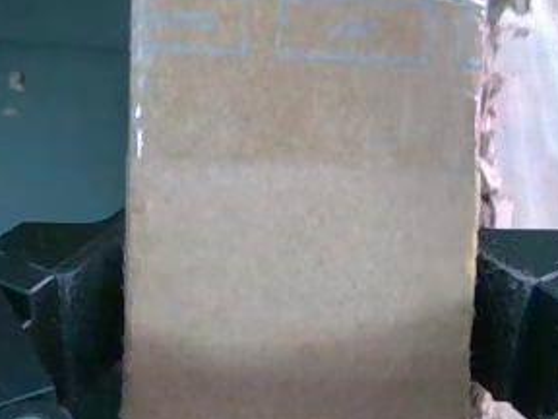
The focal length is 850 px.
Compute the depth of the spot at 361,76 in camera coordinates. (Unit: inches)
4.7 in
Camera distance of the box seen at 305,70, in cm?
11.8 cm
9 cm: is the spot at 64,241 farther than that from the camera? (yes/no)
yes
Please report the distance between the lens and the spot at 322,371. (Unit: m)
0.125 m
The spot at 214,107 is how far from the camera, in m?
0.118 m
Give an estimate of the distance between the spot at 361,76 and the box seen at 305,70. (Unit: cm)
0.8 cm
